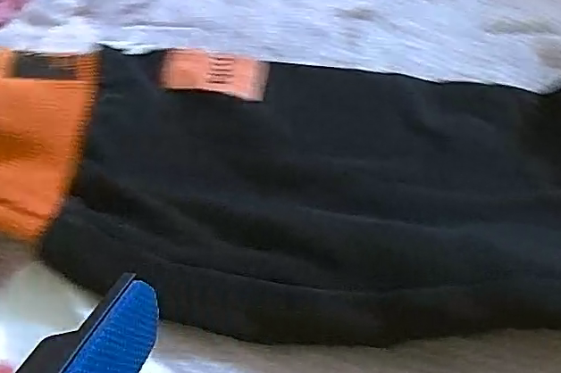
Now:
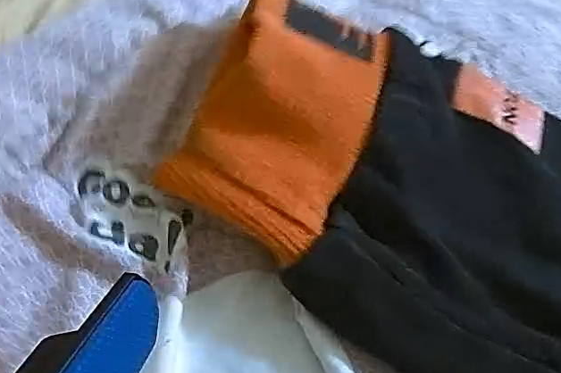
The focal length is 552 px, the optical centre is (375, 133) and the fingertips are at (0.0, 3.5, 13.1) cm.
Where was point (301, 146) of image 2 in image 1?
[32, 160]
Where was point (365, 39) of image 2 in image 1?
[72, 62]
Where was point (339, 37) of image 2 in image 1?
[49, 68]
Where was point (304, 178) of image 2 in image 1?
[39, 183]
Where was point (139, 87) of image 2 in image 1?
out of view
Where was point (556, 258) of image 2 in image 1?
[282, 184]
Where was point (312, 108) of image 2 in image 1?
[33, 130]
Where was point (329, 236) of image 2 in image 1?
[60, 219]
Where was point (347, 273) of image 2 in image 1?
[76, 242]
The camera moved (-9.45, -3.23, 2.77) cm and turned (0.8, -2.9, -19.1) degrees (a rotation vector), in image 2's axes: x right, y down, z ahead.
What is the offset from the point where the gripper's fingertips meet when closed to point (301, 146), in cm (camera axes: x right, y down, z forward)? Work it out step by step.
Same point in image 1: (32, 160)
Lens distortion: too large to triangulate
Depth by eye ≈ 15.7 cm
Right of the camera = (x − centre x) × depth ÷ focal length = (301 − 375) × 15.7 ÷ 552 = -2.1 cm
Down from the camera = (y − centre y) × depth ÷ focal length = (146 − 133) × 15.7 ÷ 552 = 0.4 cm
Offset = (right, down, depth) − fingertips = (-2.1, 0.4, 15.7) − (0.0, 3.5, 13.1) = (-2.1, -3.1, 2.6) cm
Between the fingers? no
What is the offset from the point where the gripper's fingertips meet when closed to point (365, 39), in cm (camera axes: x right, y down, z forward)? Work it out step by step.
Same point in image 1: (72, 62)
Lens distortion: too large to triangulate
Depth by eye ≈ 18.0 cm
Right of the camera = (x − centre x) × depth ÷ focal length = (365 − 375) × 18.0 ÷ 552 = -0.3 cm
Down from the camera = (y − centre y) × depth ÷ focal length = (39 − 133) × 18.0 ÷ 552 = -3.1 cm
Offset = (right, down, depth) − fingertips = (-0.3, -3.1, 18.0) − (0.0, 3.5, 13.1) = (-0.3, -6.6, 4.9) cm
Between the fingers? no
